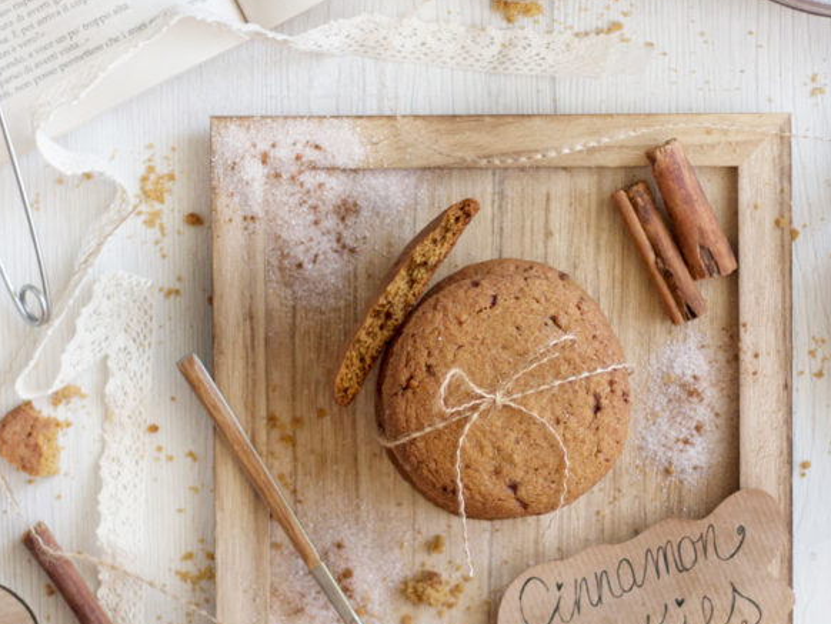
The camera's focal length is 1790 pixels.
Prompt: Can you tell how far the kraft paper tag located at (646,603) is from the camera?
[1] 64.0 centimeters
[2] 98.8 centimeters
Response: 1

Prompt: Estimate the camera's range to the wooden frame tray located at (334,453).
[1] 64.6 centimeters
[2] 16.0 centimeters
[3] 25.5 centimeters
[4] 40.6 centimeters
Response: 1

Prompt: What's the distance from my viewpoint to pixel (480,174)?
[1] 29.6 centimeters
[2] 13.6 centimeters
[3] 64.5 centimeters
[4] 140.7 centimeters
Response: 3

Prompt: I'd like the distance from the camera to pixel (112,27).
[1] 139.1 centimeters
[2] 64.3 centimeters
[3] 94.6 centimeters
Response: 2

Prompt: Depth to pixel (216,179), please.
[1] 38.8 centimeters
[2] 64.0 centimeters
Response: 2

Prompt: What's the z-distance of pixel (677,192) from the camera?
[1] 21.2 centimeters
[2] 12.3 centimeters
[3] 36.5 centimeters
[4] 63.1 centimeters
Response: 4

